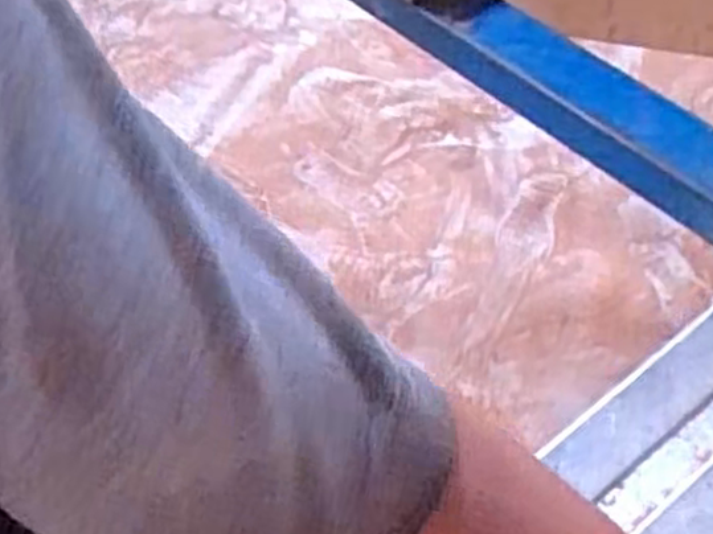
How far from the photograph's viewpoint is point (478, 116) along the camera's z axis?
181.9 cm

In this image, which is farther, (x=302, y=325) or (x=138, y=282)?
(x=302, y=325)

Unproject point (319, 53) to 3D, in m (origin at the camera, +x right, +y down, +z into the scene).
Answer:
(-0.070, -0.404, 1.917)

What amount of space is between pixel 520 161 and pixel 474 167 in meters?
0.080

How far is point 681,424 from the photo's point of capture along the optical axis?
0.498 metres

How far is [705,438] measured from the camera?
495 millimetres

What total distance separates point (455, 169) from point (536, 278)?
277 millimetres

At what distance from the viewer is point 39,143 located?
0.652 feet

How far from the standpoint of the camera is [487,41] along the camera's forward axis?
76.7 cm

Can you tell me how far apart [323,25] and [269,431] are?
182.3 cm

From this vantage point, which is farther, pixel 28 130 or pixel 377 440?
pixel 377 440

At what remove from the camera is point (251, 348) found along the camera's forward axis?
0.221 meters

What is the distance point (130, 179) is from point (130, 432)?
0.053m

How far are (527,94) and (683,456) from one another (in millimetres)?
332

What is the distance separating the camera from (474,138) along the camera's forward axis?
1789mm

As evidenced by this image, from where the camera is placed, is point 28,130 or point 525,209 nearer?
point 28,130

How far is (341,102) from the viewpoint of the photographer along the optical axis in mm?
1796

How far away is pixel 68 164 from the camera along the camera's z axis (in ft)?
0.666

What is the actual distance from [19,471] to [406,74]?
5.660 feet

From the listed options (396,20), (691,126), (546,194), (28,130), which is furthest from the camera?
(546,194)

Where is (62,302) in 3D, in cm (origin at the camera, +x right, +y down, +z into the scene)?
(-5.7, 0.7, 19.7)

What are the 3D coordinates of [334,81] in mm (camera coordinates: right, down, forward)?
(-41, -338, 1840)

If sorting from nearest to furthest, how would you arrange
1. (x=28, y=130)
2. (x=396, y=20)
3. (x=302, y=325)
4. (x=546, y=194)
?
(x=28, y=130)
(x=302, y=325)
(x=396, y=20)
(x=546, y=194)
